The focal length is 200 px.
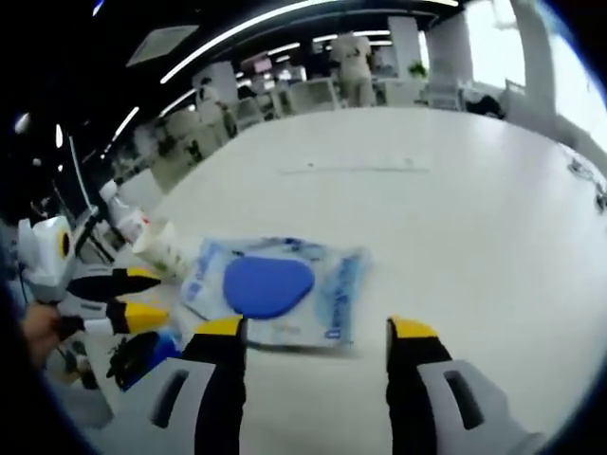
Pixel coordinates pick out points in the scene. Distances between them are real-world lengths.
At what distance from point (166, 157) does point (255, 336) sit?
505.1cm

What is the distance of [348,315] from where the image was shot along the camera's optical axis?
144mm

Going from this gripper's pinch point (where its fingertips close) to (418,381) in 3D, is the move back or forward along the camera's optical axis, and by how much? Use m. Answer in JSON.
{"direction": "back", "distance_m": 0.080}

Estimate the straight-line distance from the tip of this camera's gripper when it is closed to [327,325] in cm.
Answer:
3.3

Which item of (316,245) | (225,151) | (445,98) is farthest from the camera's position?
(445,98)

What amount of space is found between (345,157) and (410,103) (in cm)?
279.1

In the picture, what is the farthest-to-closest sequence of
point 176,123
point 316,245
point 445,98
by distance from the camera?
point 176,123
point 445,98
point 316,245

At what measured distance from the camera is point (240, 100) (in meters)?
2.28

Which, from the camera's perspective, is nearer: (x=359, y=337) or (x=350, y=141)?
(x=359, y=337)

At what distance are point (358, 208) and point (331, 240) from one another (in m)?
0.07

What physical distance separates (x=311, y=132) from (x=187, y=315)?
1.911 ft

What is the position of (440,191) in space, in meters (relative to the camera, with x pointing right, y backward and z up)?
(0.194, -0.260, 0.060)

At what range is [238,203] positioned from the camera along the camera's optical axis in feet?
1.19

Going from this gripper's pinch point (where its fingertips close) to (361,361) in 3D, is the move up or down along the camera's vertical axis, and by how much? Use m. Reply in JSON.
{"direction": "down", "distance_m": 0.053}

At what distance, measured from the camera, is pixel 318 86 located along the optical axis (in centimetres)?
170.9

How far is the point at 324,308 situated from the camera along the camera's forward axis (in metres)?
0.17

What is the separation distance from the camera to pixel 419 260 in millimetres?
193

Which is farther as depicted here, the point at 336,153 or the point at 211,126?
the point at 211,126

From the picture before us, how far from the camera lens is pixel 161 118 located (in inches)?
119.33

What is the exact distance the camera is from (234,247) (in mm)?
252

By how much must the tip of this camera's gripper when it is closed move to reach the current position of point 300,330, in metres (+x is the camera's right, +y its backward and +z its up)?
(-0.023, -0.029, -0.029)

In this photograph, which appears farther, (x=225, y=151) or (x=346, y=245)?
(x=225, y=151)

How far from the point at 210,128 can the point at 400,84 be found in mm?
3072

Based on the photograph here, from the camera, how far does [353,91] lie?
6.581 feet

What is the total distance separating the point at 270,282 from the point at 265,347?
0.07 m

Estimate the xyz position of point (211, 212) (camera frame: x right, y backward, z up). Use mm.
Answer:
(-205, -363, 36)

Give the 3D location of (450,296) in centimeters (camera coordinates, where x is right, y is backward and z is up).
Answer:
(13.2, -15.5, -6.3)
